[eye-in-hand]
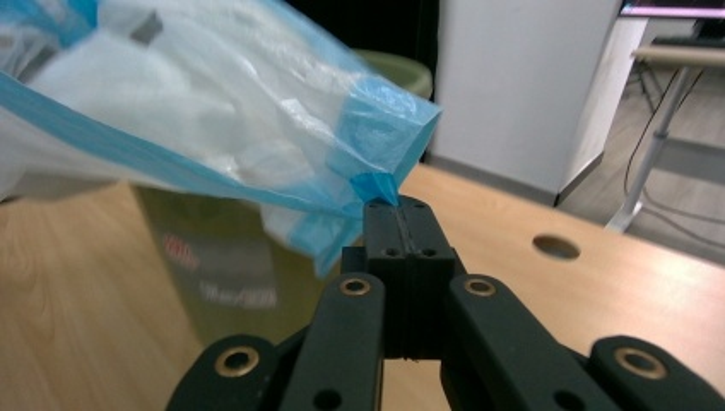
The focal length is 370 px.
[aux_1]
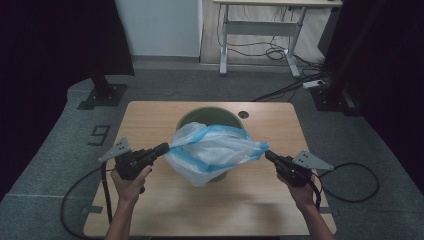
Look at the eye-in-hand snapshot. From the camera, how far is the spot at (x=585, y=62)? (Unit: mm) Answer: ~1467 millimetres.
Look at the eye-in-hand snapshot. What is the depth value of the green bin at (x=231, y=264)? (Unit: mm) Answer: ~207 millimetres.
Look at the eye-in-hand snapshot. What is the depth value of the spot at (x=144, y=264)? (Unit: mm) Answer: ~376 millimetres.
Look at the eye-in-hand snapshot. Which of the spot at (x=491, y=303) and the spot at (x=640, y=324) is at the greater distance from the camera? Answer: The spot at (x=640, y=324).
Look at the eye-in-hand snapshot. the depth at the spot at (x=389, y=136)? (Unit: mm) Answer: ~157 millimetres.
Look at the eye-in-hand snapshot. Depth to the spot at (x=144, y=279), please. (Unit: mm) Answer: ~357 millimetres.
